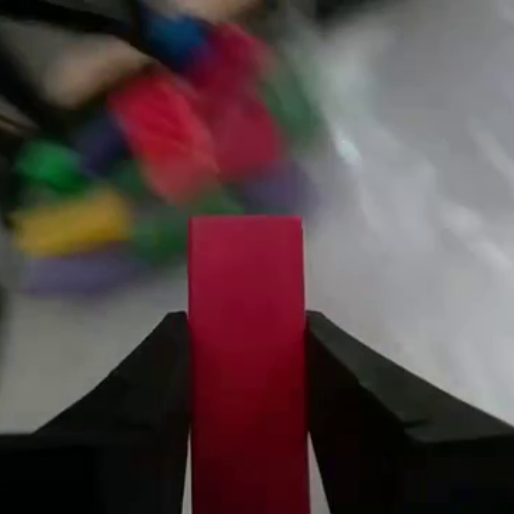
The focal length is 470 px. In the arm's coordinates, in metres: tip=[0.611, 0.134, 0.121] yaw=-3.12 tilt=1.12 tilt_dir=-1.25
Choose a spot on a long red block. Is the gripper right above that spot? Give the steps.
Long red block: at (249, 359)
Going straight down, the gripper lands at: (243, 334)
Gap right in the picture ≈ 0.005 m
Gap up in the picture ≈ -0.010 m
Picture right, in the arm's axes = (cos(yaw), sin(yaw)) = (cos(-3.12), sin(-3.12)) = (-1.000, -0.022)
Picture up, in the arm's axes = (-sin(yaw), cos(yaw)) = (0.022, -1.000)
Move = gap right × picture right + gap up × picture up = 0.005 × (-1.000, -0.022) + (-0.010) × (0.022, -1.000) = (-0.005, 0.010) m
Goal = tip + move = (0.611, 0.134) + (-0.005, 0.010) = (0.606, 0.144) m
Distance to move = √((-0.005)² + 0.010²) = 0.011 m
Lined up (within 0.02 m)? 0.011 < 0.02, so yes
